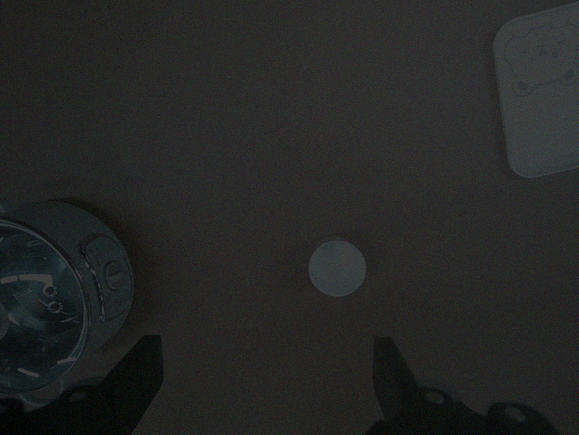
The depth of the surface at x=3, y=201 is 18 in.
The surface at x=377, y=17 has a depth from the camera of 20 in.
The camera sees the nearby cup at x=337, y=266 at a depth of 19 in.
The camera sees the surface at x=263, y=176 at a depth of 22 in.
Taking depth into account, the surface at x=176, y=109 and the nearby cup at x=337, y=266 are 13 in apart.
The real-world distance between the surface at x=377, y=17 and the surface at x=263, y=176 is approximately 11 in.
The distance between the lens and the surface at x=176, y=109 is 21 in.
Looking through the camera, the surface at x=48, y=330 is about 21 in away.
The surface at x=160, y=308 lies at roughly 23 in from the camera.
